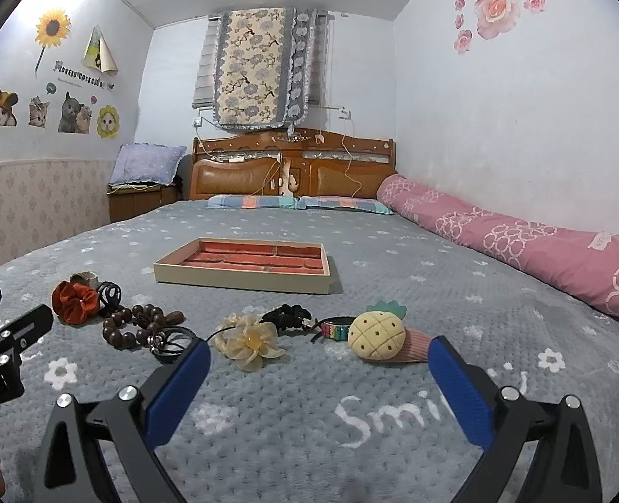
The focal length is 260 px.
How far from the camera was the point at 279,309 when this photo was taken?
35.9 cm

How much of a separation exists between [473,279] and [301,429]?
51.2 centimetres

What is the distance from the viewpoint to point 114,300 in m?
0.311

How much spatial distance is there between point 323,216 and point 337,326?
1.181 meters

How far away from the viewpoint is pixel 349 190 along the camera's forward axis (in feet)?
6.817

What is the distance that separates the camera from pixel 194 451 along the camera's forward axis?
13.5 centimetres

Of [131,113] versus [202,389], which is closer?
[202,389]

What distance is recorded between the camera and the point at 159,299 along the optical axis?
37.8cm

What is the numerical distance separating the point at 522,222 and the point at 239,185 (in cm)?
192.2

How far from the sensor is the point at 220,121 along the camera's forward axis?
6.569ft

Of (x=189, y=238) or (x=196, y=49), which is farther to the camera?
(x=196, y=49)

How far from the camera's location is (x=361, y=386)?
219 mm

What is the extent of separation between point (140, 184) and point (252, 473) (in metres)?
2.234

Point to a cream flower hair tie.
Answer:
(248, 341)

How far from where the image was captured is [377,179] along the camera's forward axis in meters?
2.078

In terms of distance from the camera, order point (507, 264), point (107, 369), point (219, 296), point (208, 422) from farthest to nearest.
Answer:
point (507, 264)
point (219, 296)
point (107, 369)
point (208, 422)

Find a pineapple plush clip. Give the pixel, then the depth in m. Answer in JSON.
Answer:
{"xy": [377, 335], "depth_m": 0.248}

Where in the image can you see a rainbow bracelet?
(336,326)

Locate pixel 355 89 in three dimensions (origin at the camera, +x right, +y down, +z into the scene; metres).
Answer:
(0.405, -1.491, 2.062)

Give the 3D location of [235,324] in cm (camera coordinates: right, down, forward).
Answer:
(-8.8, 8.5, 29.5)

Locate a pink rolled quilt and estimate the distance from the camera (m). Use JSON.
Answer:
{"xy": [531, 245], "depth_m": 0.552}
